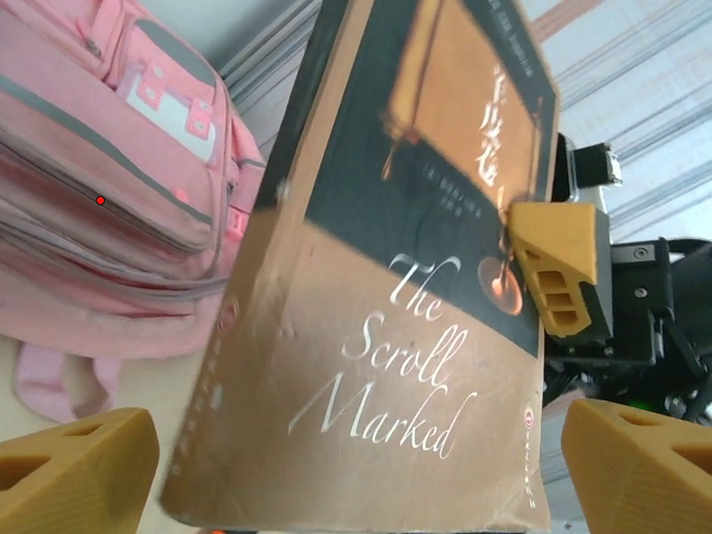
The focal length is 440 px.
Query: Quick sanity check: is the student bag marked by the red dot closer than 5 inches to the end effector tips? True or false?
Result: False.
